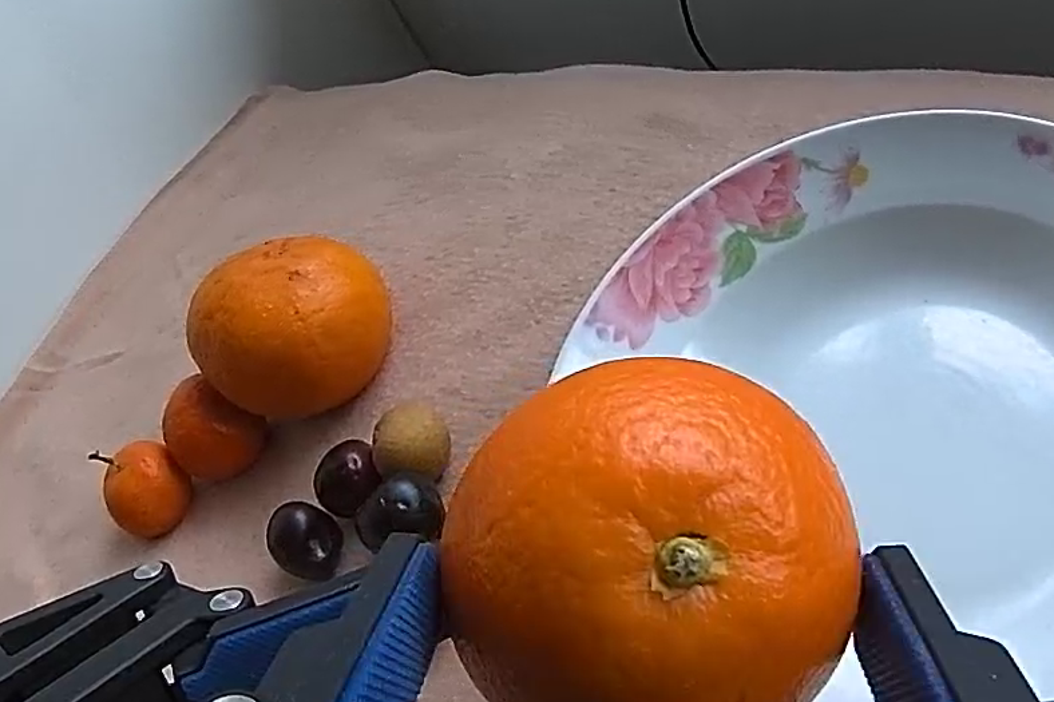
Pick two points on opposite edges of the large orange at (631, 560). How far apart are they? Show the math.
True span ≈ 5.6 cm
Edges: (440, 559), (860, 563)
Span in pixels = √((860 − 440)² + (563 − 559)²) = 420 px
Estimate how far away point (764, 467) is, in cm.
10.0
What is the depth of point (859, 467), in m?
0.195
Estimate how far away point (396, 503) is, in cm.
21.5
